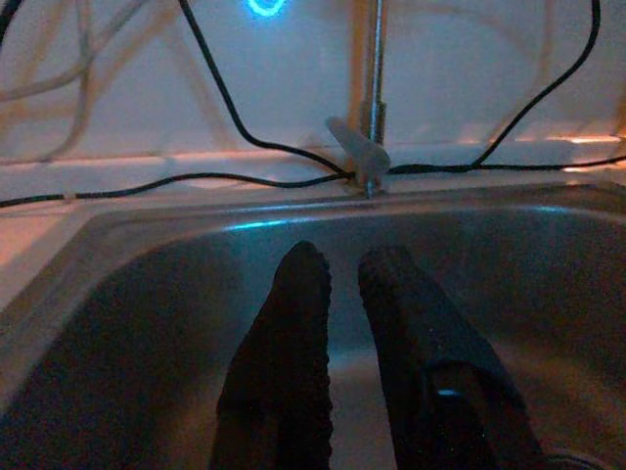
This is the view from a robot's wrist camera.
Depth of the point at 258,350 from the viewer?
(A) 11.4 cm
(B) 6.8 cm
(B) 6.8 cm

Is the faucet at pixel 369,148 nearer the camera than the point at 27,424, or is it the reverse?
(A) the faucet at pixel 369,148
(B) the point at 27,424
(B) the point at 27,424

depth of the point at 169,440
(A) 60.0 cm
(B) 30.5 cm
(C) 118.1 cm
(B) 30.5 cm

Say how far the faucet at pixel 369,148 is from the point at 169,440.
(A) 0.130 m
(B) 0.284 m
(B) 0.284 m

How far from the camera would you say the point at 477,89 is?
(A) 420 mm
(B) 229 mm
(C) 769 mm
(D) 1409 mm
(A) 420 mm

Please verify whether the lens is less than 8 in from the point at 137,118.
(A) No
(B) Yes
(A) No

